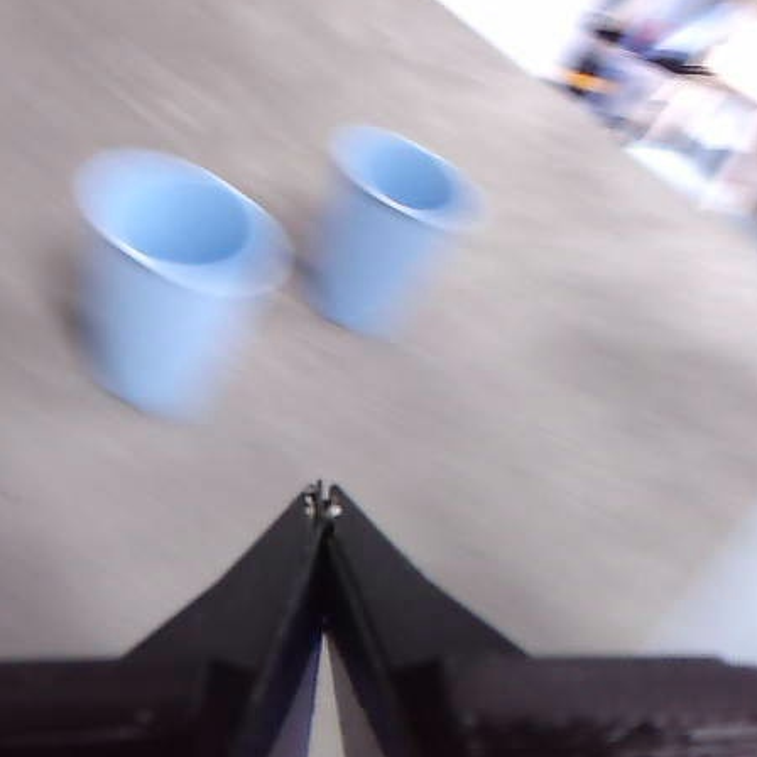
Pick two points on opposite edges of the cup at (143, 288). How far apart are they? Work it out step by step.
Actual size ~ 12.6 cm
Endpoints: (93, 373), (211, 174)
Apparent size = sqrt((211 - 93)**2 + (373 - 174)**2) = 231 px
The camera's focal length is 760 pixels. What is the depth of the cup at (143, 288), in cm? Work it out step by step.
Distance from the camera = focal length * actual size / apparent size = 760 * 12.6 / 231 = 41.5 cm
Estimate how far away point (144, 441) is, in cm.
39.6
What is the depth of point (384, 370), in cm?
49.7
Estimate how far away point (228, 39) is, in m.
0.744
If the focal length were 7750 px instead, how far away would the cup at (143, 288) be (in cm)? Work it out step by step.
Distance from the camera = focal length * actual size / apparent size = 7750 * 12.6 / 231 = 422.7 cm
